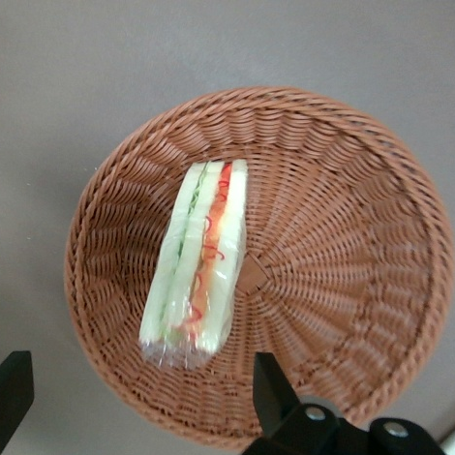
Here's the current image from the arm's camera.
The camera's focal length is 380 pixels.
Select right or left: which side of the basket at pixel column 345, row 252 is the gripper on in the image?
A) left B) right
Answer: A
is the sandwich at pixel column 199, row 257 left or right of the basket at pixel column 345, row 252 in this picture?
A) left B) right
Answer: A
